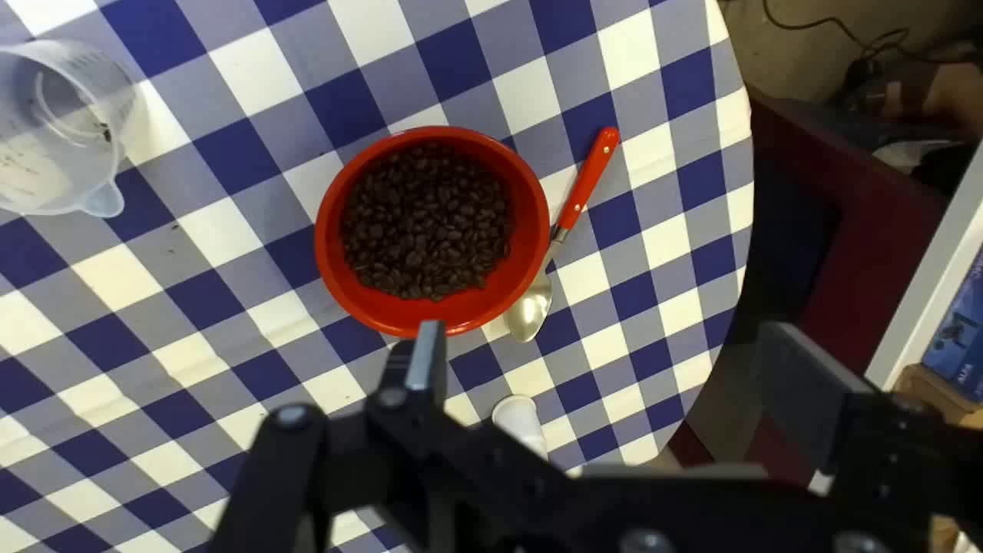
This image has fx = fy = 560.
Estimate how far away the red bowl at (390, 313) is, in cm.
38.9
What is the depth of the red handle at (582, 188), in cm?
43.5
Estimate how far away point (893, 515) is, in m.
0.08
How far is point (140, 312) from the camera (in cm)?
42.9
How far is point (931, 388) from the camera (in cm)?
63.6
